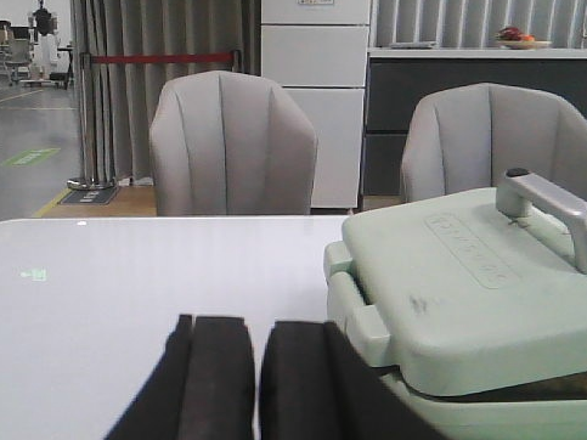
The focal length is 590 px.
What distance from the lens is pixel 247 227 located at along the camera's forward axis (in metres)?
0.865

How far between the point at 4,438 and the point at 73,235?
43.3 cm

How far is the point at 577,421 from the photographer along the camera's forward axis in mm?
378

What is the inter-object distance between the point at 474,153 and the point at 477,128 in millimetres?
61

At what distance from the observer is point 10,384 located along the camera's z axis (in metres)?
0.474

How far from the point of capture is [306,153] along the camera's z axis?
1.706 meters

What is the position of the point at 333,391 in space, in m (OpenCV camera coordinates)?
(0.006, 0.027, 0.095)

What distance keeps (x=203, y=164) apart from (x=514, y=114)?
83.7cm

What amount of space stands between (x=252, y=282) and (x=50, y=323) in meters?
0.219

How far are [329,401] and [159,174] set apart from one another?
1.567 metres

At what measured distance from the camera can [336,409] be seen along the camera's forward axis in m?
0.091

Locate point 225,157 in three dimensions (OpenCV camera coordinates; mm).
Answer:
(-203, -187, 1767)

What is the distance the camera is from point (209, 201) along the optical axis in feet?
5.749

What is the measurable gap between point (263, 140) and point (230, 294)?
45.59 inches

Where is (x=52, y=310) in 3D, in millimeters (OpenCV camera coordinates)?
(-245, 92, 598)

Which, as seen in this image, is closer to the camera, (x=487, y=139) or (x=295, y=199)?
(x=487, y=139)

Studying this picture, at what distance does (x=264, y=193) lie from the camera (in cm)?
178.6

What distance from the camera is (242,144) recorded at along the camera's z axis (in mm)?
1760

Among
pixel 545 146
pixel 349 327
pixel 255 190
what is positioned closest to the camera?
pixel 349 327

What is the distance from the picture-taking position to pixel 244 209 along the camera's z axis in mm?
1795

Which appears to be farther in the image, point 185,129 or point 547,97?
point 185,129

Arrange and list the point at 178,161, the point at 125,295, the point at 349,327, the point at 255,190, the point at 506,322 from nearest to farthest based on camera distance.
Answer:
the point at 506,322
the point at 349,327
the point at 125,295
the point at 178,161
the point at 255,190

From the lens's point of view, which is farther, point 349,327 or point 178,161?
point 178,161
